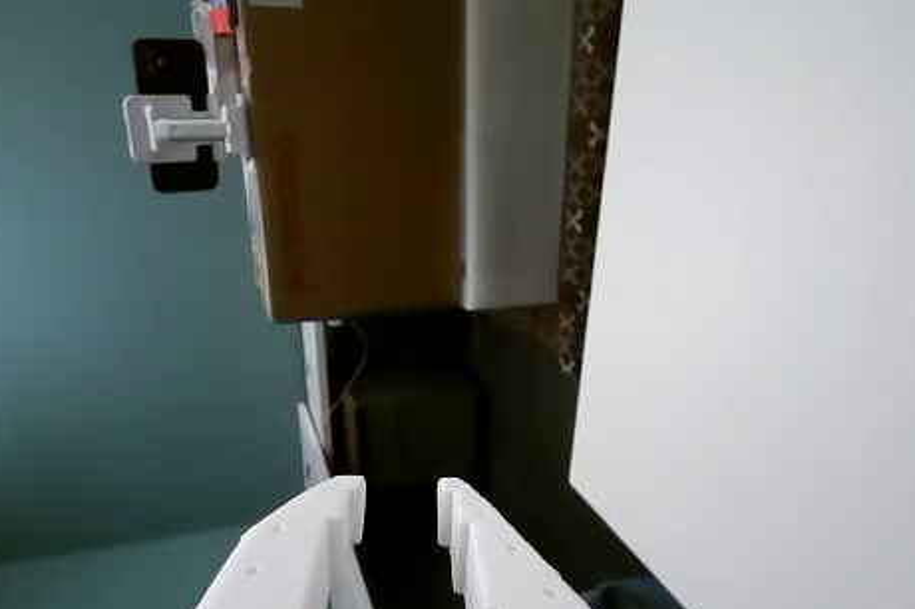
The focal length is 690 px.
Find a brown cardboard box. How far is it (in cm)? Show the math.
Location: (349, 2)
Opposite edges: (249, 119), (460, 119)
Span in the image = 460 - 249 = 211 px
Actual span ≈ 22.2 cm
Depth = focal length × actual span / span in the image = 690 × 22.2 / 211 = 72.6 cm
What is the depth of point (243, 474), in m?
2.887
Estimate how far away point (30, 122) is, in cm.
220.7
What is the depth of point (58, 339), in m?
2.459
